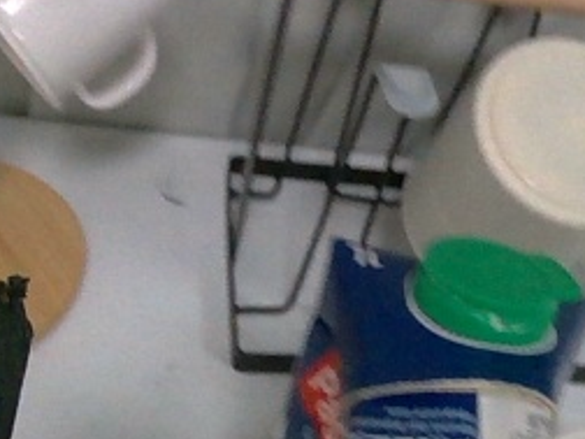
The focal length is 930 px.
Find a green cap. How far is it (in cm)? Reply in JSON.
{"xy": [486, 291], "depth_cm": 19.5}
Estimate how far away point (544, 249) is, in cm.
33.2
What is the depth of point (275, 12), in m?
0.45
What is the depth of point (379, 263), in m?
0.21
